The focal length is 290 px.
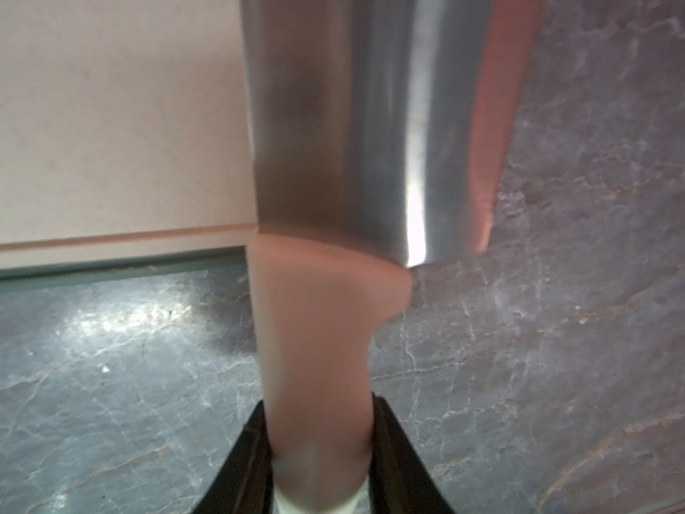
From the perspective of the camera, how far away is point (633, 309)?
0.545ft

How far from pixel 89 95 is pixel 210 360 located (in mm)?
84

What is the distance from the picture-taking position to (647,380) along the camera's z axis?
0.20 meters

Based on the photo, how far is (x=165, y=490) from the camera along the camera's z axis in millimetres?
121

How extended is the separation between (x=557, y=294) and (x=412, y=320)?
0.245 ft

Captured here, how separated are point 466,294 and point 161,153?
12.3 centimetres

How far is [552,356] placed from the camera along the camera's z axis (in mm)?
161

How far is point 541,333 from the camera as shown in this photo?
15.2 cm

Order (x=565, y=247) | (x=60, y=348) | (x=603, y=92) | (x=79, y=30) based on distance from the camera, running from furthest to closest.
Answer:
1. (x=565, y=247)
2. (x=603, y=92)
3. (x=60, y=348)
4. (x=79, y=30)

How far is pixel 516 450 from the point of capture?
185 mm

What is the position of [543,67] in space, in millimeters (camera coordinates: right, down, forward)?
(67, -60, 103)

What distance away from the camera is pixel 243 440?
0.239 feet

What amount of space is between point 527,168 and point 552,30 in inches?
1.61

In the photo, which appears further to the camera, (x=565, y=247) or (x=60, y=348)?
(x=565, y=247)

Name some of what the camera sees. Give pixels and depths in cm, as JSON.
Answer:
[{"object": "board", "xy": [68, 132], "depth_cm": 6.5}]

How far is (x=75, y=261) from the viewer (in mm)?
74

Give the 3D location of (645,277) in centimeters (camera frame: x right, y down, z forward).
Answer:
(15.2, 1.0, 15.9)

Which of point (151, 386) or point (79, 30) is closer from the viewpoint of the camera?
point (79, 30)
